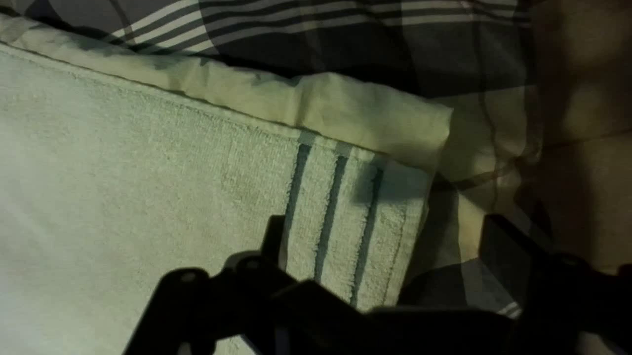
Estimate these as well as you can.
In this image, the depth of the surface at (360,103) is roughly 227mm.
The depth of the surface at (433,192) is 288mm.
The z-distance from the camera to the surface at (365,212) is 228mm.
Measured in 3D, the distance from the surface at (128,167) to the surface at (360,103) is 167mm.
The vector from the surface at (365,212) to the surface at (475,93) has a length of 170mm.
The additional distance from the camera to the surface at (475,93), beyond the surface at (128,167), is 62mm.
